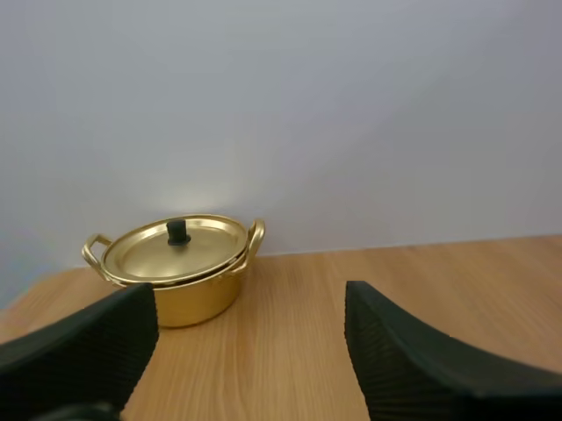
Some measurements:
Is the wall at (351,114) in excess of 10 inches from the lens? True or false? True.
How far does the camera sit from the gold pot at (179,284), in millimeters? Maybe 344 millimeters.
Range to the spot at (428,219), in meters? About 0.510 meters.
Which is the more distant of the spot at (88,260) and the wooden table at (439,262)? My answer is the wooden table at (439,262).
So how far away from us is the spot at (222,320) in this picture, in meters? The spot at (222,320) sits about 0.390 meters away.
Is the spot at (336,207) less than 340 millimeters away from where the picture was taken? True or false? False.
